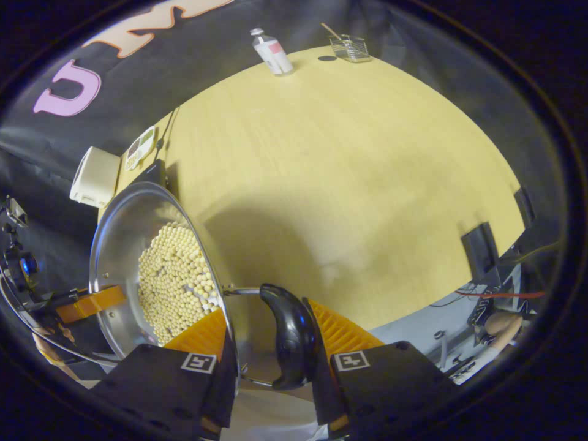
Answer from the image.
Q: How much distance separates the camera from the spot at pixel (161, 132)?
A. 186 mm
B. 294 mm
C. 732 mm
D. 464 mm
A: B.
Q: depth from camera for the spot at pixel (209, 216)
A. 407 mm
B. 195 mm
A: B.
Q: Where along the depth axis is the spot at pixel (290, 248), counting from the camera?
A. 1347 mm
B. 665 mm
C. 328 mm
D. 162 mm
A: D.
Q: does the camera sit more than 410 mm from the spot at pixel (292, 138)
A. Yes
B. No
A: B.
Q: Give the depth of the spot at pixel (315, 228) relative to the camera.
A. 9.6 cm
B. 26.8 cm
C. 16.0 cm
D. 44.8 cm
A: C.
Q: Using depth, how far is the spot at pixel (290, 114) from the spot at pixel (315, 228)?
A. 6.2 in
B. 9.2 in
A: A.
